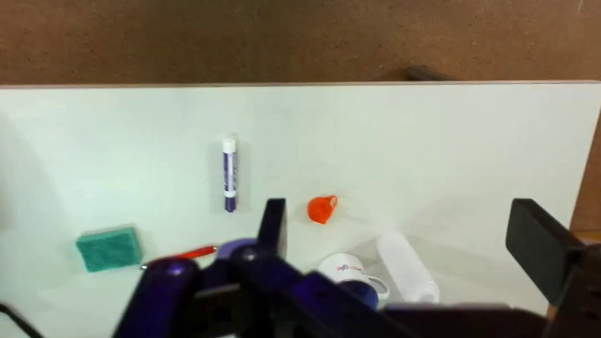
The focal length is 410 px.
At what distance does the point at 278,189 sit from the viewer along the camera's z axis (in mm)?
667

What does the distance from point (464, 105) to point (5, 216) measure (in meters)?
0.72

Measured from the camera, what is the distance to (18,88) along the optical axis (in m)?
0.58

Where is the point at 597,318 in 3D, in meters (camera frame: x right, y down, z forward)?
(0.061, 0.031, 0.082)

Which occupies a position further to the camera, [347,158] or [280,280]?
[347,158]

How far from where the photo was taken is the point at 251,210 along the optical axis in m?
0.68

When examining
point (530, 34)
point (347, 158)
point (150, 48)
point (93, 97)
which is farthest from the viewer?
point (530, 34)

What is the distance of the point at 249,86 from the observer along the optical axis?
0.61m

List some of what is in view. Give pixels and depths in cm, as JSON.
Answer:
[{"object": "green sponge", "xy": [108, 250], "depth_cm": 65.6}, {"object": "desk", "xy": [433, 138], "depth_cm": 66.3}, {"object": "mug", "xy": [343, 267], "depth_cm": 67.7}, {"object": "white bottle", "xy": [407, 268], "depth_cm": 60.5}]

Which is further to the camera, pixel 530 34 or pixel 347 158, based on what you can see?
pixel 530 34

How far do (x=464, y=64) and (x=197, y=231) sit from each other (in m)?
1.14

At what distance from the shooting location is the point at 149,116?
1.989 ft

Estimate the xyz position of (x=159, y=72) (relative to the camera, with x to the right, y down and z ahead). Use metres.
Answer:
(-0.442, -0.305, 1.316)

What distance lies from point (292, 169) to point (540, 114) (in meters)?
0.42

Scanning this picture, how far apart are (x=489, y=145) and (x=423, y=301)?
0.962ft

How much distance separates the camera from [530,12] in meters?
1.38

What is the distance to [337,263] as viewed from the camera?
692 mm

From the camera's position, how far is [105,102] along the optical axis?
593 millimetres
